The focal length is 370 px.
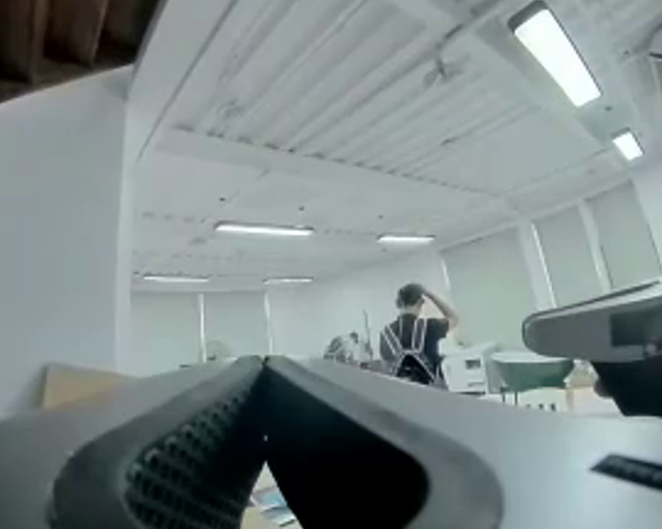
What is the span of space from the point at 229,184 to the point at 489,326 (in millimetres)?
4594

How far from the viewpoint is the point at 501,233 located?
5.86 m

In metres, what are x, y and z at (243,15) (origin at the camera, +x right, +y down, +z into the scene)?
(-0.378, -1.153, 1.430)

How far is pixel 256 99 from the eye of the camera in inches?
83.35

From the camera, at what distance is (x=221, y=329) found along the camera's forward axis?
5806 mm

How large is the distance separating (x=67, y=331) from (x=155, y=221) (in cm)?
284.5

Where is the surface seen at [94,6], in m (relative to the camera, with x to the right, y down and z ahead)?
(-0.842, -0.916, 0.942)

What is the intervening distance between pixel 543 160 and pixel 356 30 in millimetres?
3206

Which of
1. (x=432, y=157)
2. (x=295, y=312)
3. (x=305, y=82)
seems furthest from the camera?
(x=295, y=312)

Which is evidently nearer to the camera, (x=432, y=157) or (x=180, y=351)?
(x=432, y=157)

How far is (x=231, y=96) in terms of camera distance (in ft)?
6.73

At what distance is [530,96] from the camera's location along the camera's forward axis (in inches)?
86.62

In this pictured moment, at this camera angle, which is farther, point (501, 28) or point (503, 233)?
point (503, 233)

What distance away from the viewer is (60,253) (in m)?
1.20

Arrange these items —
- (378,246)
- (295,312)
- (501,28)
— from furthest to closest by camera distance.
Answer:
1. (295,312)
2. (378,246)
3. (501,28)

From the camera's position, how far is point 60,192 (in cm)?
121.0

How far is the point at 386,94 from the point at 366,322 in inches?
159.13

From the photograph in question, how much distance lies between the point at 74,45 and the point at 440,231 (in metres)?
5.20

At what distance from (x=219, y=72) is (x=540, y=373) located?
5.46 m

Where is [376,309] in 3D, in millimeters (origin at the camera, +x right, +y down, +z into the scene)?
(694, 699, 5838)

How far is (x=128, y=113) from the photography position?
150.3 cm

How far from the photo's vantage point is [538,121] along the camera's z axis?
9.674ft
